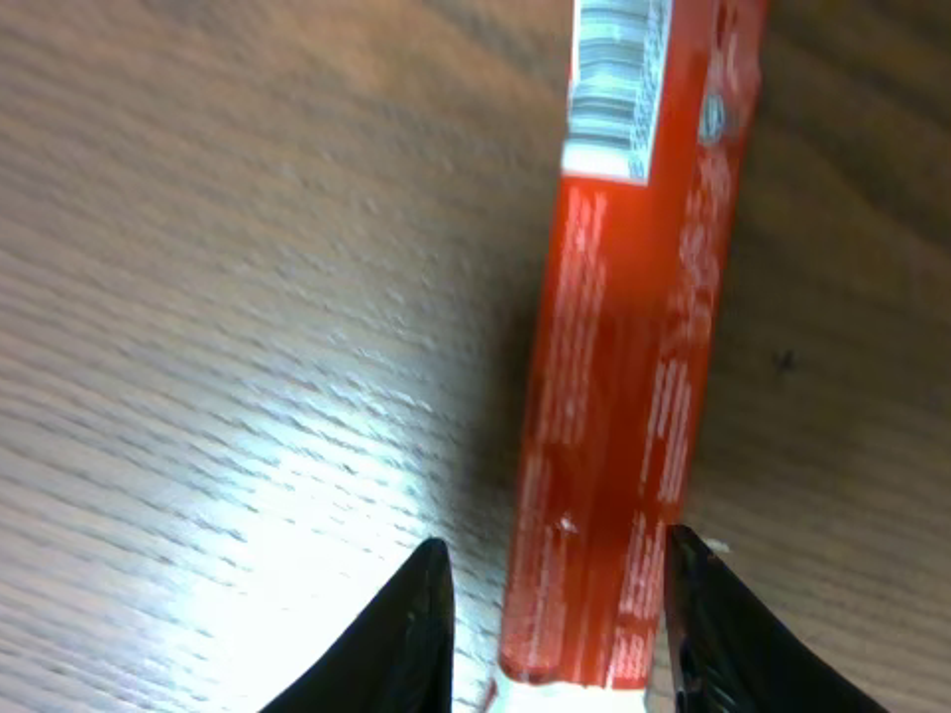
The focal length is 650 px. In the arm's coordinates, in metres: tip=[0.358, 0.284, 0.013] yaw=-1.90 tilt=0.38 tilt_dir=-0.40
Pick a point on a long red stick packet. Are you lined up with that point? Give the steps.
Long red stick packet: pixel (664, 58)
Where the gripper would land: (541, 589)
Gap right in the picture ≈ 0.017 m
Gap up in the picture ≈ 0.077 m
Picture right, in the arm's axes = (cos(yaw), sin(yaw)) = (cos(-1.90), sin(-1.90)) = (-0.323, -0.946)
Picture up, in the arm's axes = (-sin(yaw), cos(yaw)) = (0.946, -0.323)
Move = gap right × picture right + gap up × picture up = 0.017 × (-0.323, -0.946) + 0.077 × (0.946, -0.323) = (0.067, -0.041) m
New position = tip + move = (0.358, 0.284) + (0.067, -0.041) = (0.425, 0.243) m
Length of the move = √(0.067² + (-0.041)²) = 0.079 m
Lined up (within 0.02 m)? 0.079 ≥ 0.02, so no
